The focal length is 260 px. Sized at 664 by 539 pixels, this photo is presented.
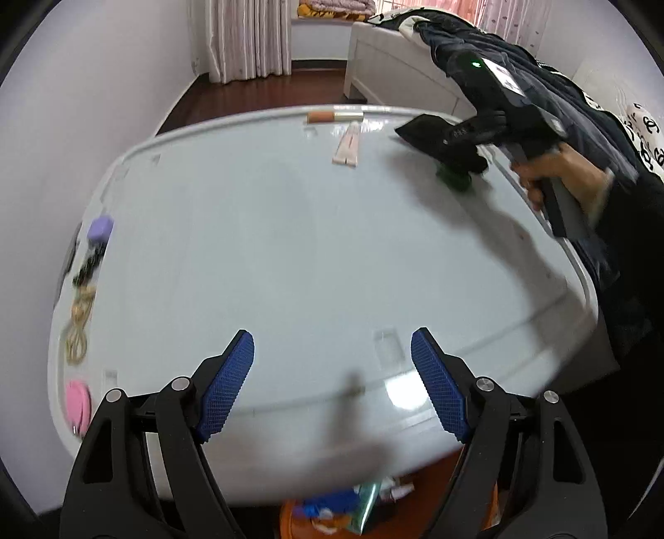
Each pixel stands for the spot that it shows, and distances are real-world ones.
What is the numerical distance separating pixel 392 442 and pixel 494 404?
108 millimetres

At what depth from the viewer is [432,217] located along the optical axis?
250 millimetres

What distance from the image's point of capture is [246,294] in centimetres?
18.9

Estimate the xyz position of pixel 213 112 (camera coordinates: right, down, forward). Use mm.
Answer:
(-664, -870, 1099)

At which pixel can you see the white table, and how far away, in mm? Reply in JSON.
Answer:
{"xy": [291, 257], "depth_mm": 210}

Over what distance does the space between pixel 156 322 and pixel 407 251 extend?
0.739 feet

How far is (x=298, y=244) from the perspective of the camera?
21.7 cm

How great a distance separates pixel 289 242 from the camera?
0.715ft

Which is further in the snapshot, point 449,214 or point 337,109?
point 337,109

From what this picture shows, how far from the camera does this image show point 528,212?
0.915 ft

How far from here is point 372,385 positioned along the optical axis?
161 mm

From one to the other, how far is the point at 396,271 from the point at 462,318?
7.0cm

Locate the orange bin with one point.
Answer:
(291, 518)

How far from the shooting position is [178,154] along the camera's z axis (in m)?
0.280

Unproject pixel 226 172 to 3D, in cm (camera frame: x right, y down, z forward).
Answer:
(-12.4, -11.2, 26.2)

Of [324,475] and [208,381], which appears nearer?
[208,381]

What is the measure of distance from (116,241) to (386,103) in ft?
3.301

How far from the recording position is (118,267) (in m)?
0.186

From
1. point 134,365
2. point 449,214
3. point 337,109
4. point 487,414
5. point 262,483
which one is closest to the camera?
point 487,414
